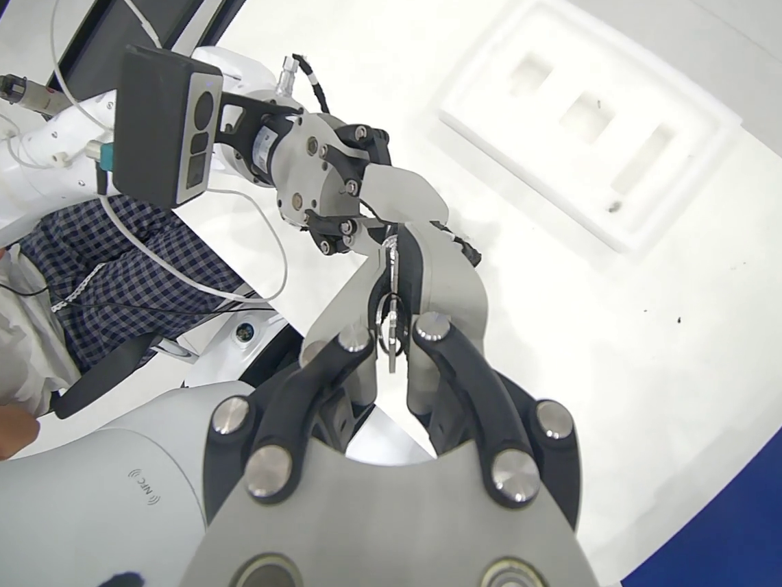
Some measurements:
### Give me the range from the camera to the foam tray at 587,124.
0.408 meters

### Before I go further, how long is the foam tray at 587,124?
0.339 meters

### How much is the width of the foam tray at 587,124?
0.222 meters

